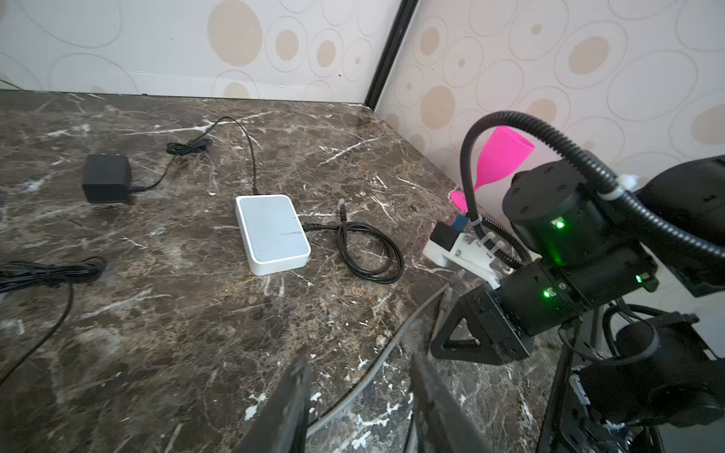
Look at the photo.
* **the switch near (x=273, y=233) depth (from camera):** 12.3 inches
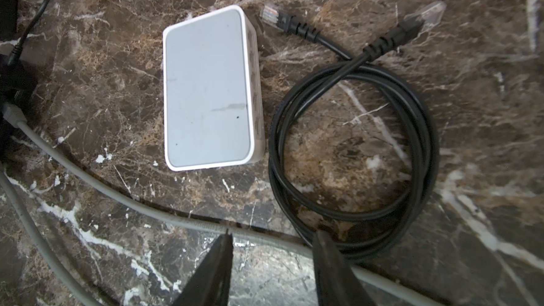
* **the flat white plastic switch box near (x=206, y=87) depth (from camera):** 5.7 inches
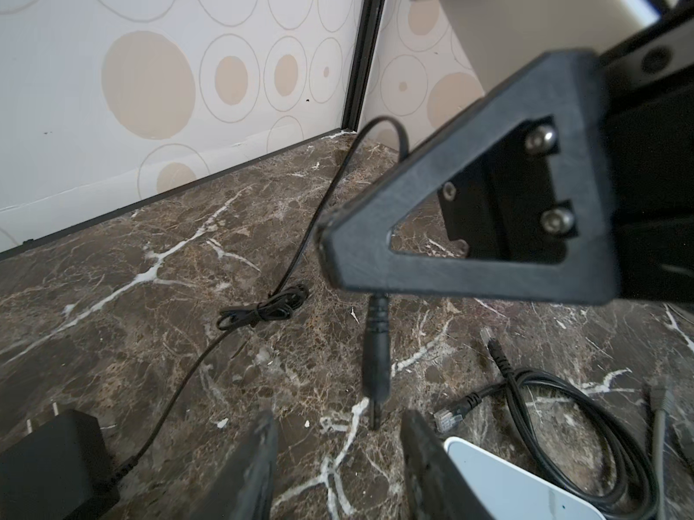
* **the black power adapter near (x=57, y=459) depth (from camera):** 5.9 inches
